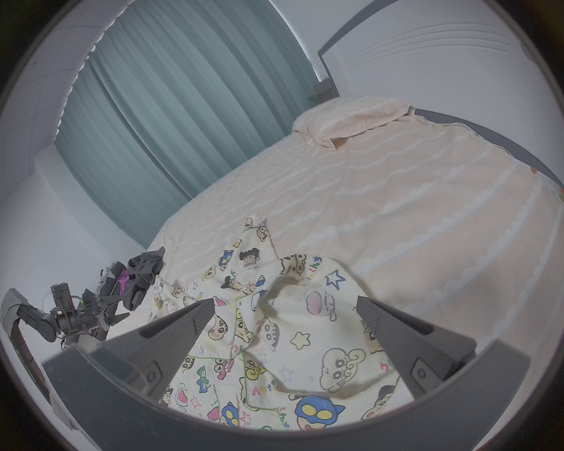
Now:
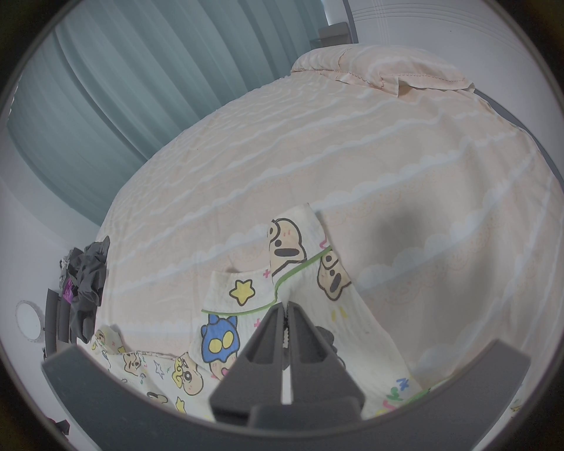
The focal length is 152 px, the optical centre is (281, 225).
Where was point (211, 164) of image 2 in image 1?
[235, 203]
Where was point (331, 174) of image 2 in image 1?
[277, 203]
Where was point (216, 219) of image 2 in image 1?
[234, 225]
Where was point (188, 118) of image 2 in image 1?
[222, 168]
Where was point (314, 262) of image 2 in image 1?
[256, 228]
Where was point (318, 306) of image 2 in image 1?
[256, 241]
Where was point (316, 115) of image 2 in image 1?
[285, 173]
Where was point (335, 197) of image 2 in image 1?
[274, 212]
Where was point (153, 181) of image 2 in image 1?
[200, 212]
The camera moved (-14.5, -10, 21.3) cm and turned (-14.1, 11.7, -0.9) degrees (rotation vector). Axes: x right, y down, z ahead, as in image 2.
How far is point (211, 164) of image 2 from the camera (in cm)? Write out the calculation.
In image 1: (235, 203)
Lens distortion: too large to triangulate
Depth by eye: about 27.8 cm
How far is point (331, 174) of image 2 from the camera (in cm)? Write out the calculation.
In image 1: (277, 203)
Lens distortion: small
With the camera's turn undone = (277, 203) rotated by (14.1, -11.7, 0.9) degrees = (244, 161)
Parallax in x = 244 - 331 = -87 px
Pixels from centre = 244 - 281 = -37 px
Depth = (focal length * move right - pixels from centre * move ahead) / parallax = (152 * (-14.5) - (-37) * 21.3) / (-87) = (-2204 - (-788.1)) / (-87) = -1415.9 / (-87) = 16.3 cm
